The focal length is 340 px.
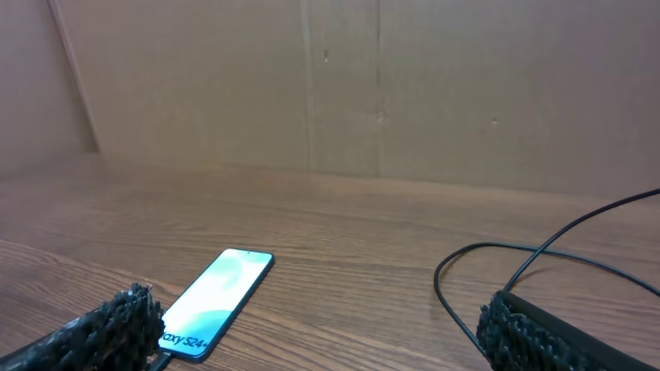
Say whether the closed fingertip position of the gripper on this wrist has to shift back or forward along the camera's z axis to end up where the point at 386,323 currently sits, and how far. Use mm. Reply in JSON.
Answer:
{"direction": "forward", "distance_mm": 233}

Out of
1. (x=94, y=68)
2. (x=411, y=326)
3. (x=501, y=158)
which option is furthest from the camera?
(x=94, y=68)

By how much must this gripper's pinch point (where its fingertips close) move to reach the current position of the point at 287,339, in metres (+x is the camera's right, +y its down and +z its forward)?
(-0.038, 0.114, 0.223)

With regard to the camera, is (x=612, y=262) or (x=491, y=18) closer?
(x=612, y=262)

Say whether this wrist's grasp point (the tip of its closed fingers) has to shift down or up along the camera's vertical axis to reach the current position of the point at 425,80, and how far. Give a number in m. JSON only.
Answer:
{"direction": "up", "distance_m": 0.207}

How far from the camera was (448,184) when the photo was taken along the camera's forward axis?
59.8 centimetres

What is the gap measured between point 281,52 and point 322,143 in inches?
7.58

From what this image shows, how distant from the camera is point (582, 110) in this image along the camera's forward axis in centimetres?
49.1

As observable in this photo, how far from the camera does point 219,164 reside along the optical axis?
0.800 meters

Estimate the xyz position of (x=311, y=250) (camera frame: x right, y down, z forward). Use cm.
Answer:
(-2.0, 8.9, 44.6)

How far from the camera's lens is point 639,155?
0.483 m

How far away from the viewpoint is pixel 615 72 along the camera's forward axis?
1.510 ft

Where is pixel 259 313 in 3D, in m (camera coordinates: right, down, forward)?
(-0.071, 0.137, 0.351)

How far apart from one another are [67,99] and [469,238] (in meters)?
1.073

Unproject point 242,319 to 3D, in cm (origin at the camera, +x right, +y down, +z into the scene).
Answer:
(-8.7, 14.1, 34.4)

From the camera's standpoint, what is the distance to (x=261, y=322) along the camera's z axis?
34.1 centimetres

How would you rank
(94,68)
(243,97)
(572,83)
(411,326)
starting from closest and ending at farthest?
(411,326) → (572,83) → (243,97) → (94,68)

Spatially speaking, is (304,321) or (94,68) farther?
(94,68)

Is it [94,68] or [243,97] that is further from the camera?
[94,68]

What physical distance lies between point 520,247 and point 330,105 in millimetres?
398

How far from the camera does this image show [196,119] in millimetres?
781

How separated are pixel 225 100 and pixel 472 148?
513mm

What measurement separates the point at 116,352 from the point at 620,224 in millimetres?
580

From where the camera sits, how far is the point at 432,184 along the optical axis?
23.72 inches

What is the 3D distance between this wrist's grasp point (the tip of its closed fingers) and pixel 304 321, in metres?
0.265

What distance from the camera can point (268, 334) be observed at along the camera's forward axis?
0.325 metres

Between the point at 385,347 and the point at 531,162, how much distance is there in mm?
412
